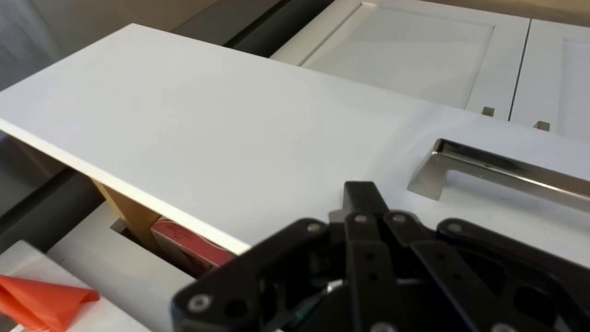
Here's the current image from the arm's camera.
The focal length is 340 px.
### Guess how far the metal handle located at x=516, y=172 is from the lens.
16.5 cm

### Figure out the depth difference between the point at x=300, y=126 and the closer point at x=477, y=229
10.4 cm

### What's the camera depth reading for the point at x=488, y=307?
7.5 cm

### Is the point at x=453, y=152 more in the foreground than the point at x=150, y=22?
yes

